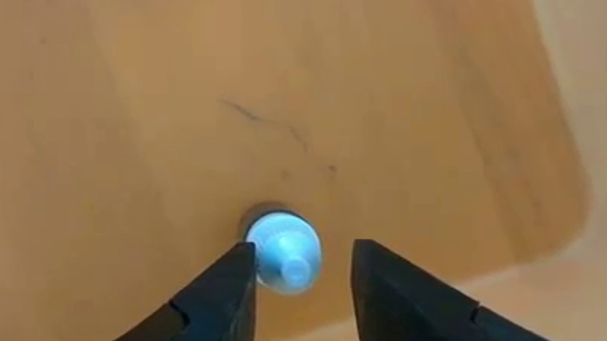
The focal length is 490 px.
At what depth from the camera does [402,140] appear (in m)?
0.152

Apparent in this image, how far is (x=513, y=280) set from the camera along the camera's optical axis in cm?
15.7

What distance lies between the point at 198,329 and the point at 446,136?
0.110 meters

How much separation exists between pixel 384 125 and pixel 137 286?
0.088m

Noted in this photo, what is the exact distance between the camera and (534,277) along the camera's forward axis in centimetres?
15.8

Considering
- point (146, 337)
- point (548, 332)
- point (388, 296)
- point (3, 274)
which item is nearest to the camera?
point (146, 337)

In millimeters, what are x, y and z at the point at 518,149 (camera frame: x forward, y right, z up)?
(156, 64, 6)

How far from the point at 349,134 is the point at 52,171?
0.292 feet

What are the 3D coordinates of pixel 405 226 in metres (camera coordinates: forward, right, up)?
(0.152, 0.030, -0.017)

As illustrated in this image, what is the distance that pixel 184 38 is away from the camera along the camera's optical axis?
0.467ft

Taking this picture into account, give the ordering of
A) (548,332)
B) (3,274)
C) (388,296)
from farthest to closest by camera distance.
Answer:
(548,332) → (3,274) → (388,296)

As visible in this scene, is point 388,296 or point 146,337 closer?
point 146,337

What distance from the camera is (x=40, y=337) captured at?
13.8 centimetres

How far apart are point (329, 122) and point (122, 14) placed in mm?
69

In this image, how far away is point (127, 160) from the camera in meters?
0.141

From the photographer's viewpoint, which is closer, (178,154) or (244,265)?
(244,265)

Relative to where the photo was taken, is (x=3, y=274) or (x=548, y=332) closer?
(x=3, y=274)

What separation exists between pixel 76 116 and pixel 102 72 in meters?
0.015

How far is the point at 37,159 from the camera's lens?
13.7cm

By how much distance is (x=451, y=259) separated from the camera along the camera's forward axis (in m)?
0.154

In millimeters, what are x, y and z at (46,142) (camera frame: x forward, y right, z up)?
(137, -76, 8)

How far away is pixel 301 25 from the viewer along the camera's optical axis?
0.147m

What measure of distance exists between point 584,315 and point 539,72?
0.249ft
